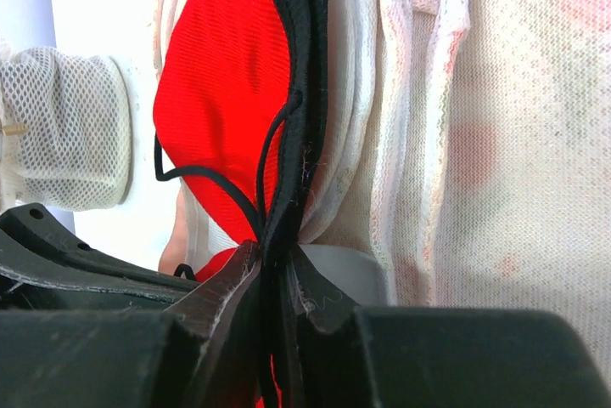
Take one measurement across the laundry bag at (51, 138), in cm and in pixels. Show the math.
Physical size ≈ 14.6 cm
Opposite edges: (49, 46), (53, 205)
Apparent size = √((53 - 49)² + (205 - 46)²) = 159 px
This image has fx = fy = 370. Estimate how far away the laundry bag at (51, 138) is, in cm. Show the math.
Distance = focal length · physical size / apparent size = 370 · 14.6 / 159 = 34.0 cm
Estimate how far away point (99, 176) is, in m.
0.350
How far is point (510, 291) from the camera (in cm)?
11.0
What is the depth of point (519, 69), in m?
0.102
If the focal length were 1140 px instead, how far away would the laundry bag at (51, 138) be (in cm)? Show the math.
Distance = focal length · physical size / apparent size = 1140 · 14.6 / 159 = 104.7 cm
